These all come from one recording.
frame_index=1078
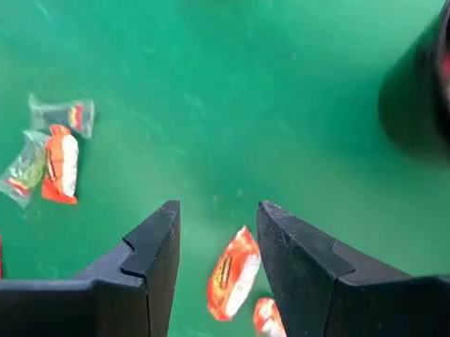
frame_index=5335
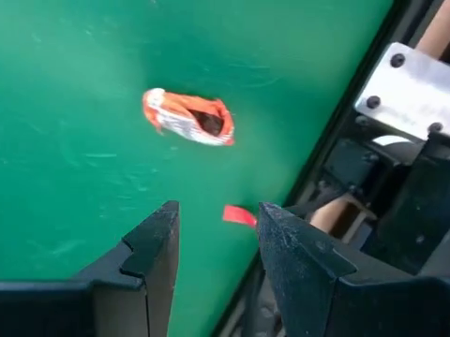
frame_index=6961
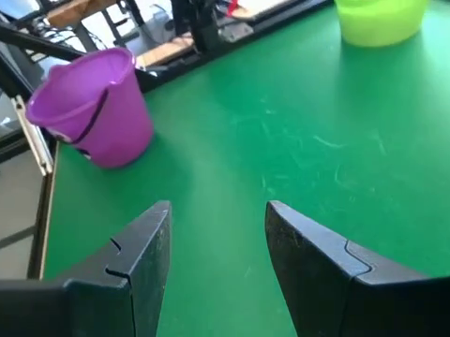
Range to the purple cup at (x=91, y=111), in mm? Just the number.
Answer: 369
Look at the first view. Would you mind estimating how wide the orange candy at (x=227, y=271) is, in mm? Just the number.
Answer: 37
